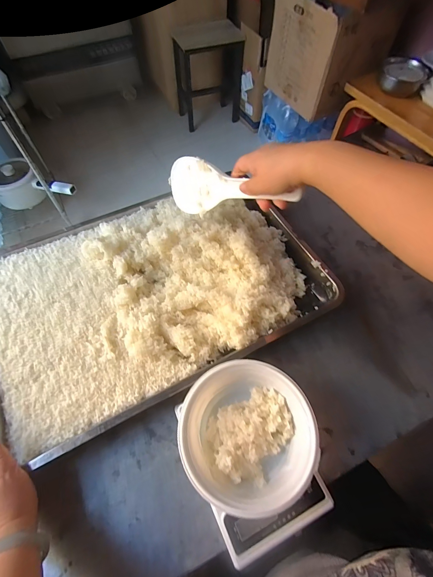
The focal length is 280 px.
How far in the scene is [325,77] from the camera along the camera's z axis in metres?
1.110

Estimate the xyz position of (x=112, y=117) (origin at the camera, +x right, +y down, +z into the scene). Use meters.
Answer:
(-0.678, -1.112, 1.835)

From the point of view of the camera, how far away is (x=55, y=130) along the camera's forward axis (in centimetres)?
172.8

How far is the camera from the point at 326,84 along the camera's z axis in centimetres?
113.5

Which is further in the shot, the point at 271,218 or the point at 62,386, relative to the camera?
the point at 271,218

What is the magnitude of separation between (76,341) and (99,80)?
1.944m

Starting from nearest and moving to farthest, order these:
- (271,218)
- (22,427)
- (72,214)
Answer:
(22,427)
(271,218)
(72,214)

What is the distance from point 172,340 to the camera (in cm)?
46.8

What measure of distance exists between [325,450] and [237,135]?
1.819 m

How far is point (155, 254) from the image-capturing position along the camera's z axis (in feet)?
1.738

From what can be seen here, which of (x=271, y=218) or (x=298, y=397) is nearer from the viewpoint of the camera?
(x=298, y=397)

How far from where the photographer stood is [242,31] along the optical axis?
54.99 inches

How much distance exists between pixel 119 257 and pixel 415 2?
1.393 metres

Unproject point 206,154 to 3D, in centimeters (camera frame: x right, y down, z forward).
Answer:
(-6.9, -88.8, 187.1)

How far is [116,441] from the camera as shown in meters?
0.426

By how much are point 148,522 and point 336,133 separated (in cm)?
155.1

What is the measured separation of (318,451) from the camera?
0.334 meters

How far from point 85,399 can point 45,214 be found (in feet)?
3.708

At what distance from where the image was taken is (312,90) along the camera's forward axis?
1176 millimetres

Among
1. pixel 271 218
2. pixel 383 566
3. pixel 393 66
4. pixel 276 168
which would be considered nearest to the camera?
pixel 383 566

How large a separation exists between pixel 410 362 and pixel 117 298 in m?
0.519

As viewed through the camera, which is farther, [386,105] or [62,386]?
[386,105]

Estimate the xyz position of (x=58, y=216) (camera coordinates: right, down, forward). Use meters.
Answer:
(-0.704, -0.321, 1.262)
